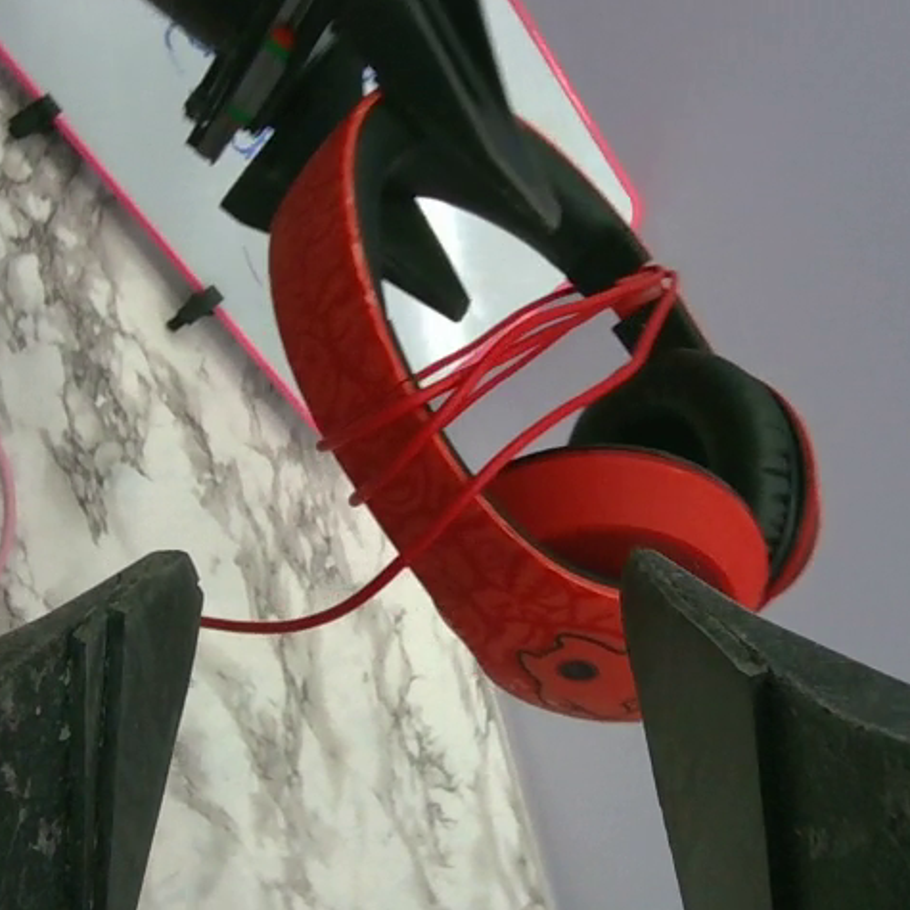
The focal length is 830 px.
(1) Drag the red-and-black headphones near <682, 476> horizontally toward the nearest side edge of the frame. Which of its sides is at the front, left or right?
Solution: right
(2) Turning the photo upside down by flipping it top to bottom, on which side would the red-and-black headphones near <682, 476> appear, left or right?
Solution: right
